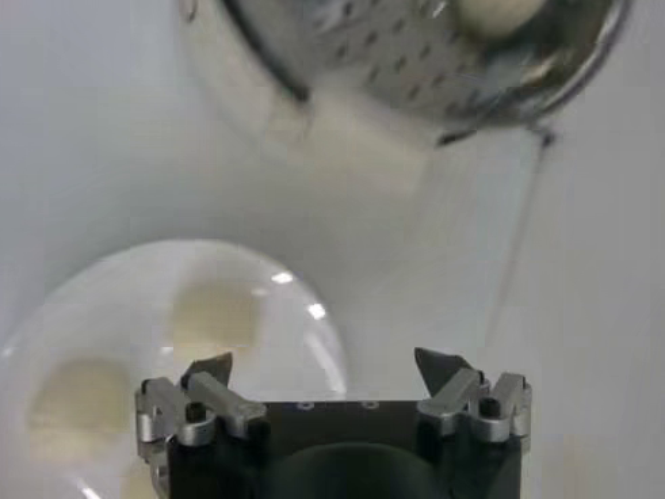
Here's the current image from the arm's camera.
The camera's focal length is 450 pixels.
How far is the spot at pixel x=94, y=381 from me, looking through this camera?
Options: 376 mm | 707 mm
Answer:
376 mm
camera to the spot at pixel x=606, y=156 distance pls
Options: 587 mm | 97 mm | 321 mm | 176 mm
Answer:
587 mm
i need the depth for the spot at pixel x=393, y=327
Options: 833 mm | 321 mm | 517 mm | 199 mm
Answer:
517 mm
